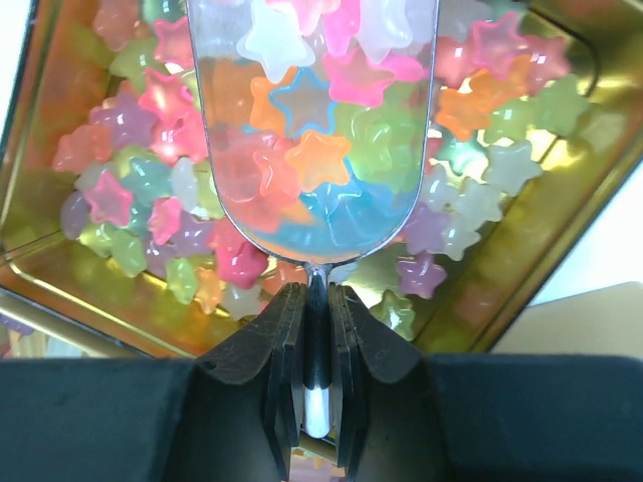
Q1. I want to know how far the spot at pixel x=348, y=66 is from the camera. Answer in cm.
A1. I'd say 9.8 centimetres.

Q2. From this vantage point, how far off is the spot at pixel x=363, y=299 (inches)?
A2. The spot at pixel x=363, y=299 sits about 7.1 inches away.

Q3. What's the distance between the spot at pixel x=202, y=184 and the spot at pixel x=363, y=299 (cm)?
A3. Around 8.6 centimetres, point to point.

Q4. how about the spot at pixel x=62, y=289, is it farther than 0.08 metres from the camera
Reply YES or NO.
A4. YES.

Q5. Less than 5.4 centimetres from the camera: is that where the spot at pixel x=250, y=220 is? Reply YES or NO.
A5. NO.

